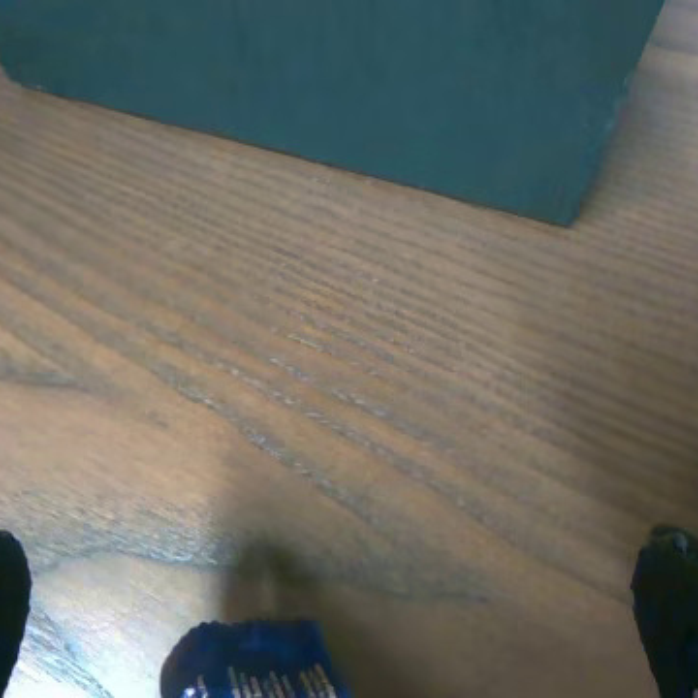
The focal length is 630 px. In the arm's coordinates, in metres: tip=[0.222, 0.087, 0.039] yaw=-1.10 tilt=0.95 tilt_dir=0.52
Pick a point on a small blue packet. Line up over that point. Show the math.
Small blue packet: pixel (260, 658)
Going straight down, the gripper lands at: (341, 617)
Offset right in the picture ≈ -0.015 m
Offset up in the picture ≈ -0.009 m
Picture right, in the arm's axes = (cos(yaw), sin(yaw)) = (cos(-1.10), sin(-1.10)) = (0.454, -0.891)
Picture up, in the arm's axes = (-sin(yaw), cos(yaw)) = (0.891, 0.454)
Move = offset right × picture right + offset up × picture up = -0.015 × (0.454, -0.891) + (-0.009) × (0.891, 0.454) = (-0.015, 0.009) m
Goal = tip + move = (0.222, 0.087) + (-0.015, 0.009) = (0.207, 0.096) m
Distance to move = √((-0.015)² + 0.009²) = 0.017 m
Lined up to begin with (within 0.02 m)? 0.017 < 0.02, so yes
